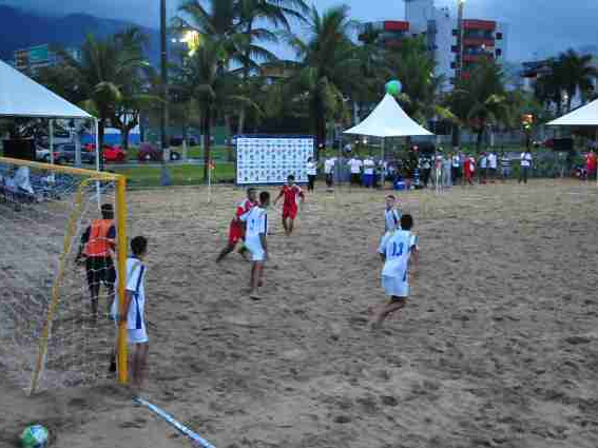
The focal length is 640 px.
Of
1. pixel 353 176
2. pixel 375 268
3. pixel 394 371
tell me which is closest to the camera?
pixel 394 371

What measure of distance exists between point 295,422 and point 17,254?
7254 millimetres

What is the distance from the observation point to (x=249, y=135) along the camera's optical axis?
80.7ft

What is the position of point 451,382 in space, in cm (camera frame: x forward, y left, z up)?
(612, -147, -152)

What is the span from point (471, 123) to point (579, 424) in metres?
32.2

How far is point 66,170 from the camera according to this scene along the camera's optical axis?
637 cm

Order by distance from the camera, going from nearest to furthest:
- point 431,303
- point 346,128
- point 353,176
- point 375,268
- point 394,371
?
point 394,371 → point 431,303 → point 375,268 → point 353,176 → point 346,128

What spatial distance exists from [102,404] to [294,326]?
2882 millimetres

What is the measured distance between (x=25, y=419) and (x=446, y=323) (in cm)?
496

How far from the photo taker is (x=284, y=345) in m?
7.14

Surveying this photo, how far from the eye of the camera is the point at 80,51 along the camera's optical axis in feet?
79.7

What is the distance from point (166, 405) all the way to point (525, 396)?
3223 millimetres

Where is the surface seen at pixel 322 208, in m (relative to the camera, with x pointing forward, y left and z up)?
(18.95, -0.69, 0.47)

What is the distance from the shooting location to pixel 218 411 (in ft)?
17.7

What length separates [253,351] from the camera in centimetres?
691

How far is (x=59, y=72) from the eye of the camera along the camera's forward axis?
79.0ft

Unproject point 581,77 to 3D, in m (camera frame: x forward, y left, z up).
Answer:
(52.66, -23.38, 12.13)

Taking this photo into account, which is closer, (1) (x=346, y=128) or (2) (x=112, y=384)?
(2) (x=112, y=384)

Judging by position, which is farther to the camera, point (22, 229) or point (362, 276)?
point (22, 229)

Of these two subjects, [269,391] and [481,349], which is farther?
[481,349]

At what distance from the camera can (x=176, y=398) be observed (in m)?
5.63

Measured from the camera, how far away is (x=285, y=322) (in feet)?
26.1

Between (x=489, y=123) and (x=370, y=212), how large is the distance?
2044 centimetres
